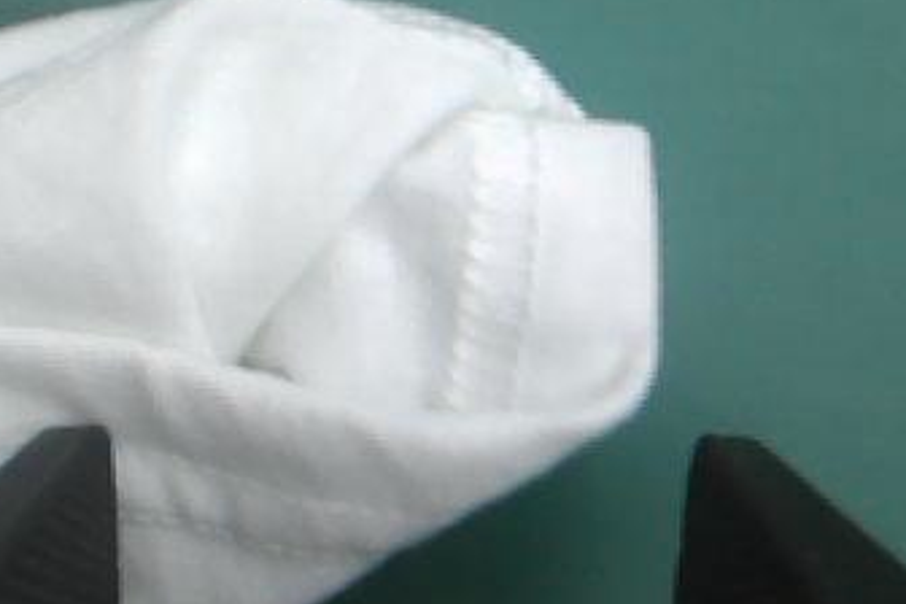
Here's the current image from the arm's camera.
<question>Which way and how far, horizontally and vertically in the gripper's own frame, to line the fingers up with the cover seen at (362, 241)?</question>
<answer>0.1 in left; 0.8 in up</answer>
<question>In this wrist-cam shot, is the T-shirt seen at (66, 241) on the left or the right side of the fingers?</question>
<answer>left</answer>
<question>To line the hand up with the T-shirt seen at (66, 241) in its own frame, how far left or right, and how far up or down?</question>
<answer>1.3 in left; 0.9 in up</answer>
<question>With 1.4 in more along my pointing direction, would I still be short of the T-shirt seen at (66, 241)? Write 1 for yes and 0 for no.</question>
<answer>0</answer>
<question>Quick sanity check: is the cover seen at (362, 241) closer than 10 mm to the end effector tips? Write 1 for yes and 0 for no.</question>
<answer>0</answer>
